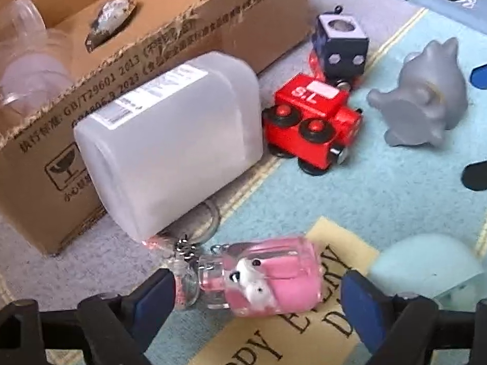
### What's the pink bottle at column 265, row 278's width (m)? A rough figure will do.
around 0.03 meters

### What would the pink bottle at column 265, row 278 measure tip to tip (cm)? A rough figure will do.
around 5 centimeters

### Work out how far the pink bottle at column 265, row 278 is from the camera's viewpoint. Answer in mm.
around 149 millimeters

